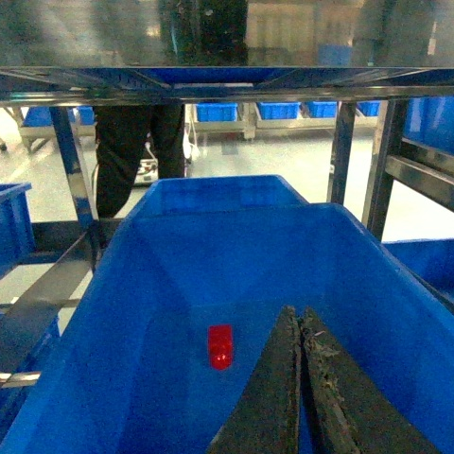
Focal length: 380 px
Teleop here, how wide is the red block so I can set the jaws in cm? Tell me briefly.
That'd be about 3.2 cm.
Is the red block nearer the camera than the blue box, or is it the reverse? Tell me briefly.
That would be the blue box.
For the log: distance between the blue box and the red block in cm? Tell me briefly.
approx 25.8 cm
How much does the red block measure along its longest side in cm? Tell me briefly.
It comes to about 6.3 cm.
